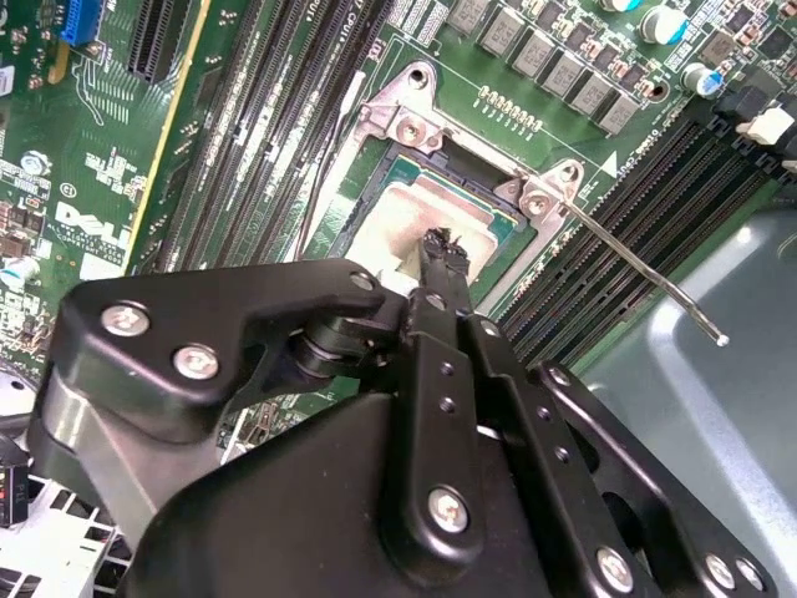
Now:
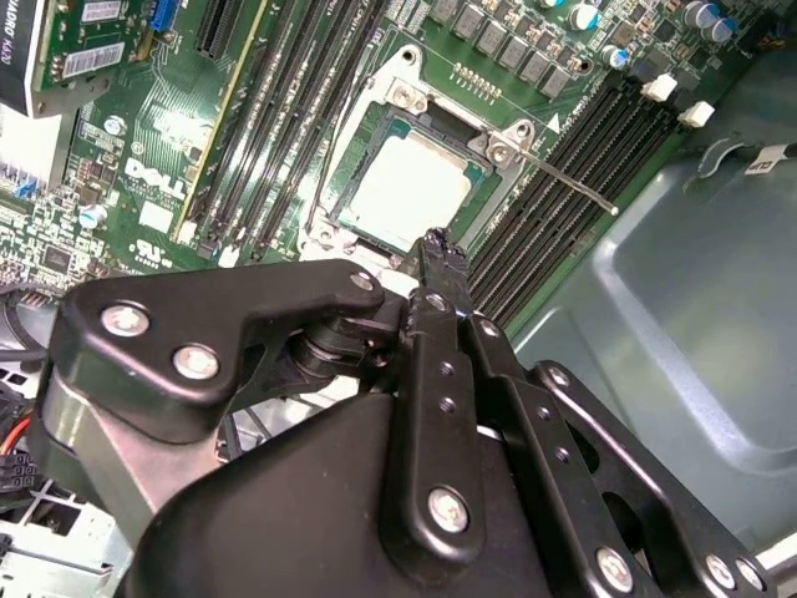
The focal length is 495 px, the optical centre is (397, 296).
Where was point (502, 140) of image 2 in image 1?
[541, 187]
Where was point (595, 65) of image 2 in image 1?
[673, 90]
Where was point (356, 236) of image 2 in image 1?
hidden
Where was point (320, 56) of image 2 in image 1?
[298, 77]
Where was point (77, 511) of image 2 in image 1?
out of view
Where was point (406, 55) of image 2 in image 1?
[415, 75]
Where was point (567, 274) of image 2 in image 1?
[613, 343]
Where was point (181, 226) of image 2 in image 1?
hidden
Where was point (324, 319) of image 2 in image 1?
on the gripper
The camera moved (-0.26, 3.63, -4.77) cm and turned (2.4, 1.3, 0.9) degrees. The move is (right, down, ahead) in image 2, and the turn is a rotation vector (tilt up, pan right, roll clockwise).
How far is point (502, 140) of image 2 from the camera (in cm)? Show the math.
Same point in image 1: (541, 187)
Lens distortion: small
Corrected for the turn = (541, 187) rotated by (-2.4, -1.3, -0.9) degrees = (526, 207)
Disparity in y = 207 - 140 = 67 px
Pixels from centre = 207 - 296 = -89 px
Depth = (focal length * move down - pixels from centre * move ahead) / disparity = (495 * 3.63 - (-89) * (-4.77)) / 67 = (1796.85 - 424.53) / 67 = 1372.32 / 67 = 20.5 cm
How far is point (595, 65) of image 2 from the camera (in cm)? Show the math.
Same point in image 1: (673, 90)
Lens distortion: small
Corrected for the turn = (673, 90) rotated by (-2.4, -1.3, -0.9) degrees = (651, 112)
Disparity in x = 651 - 595 = 56 px
Pixels from centre = 651 - 397 = 254 px
Depth = (focal length * move right - pixels from centre * move ahead) / disparity = (495 * (-0.26) - 254 * (-4.77)) / 56 = (-128.7 - (-1211.58)) / 56 = 1082.88 / 56 = 19.3 cm
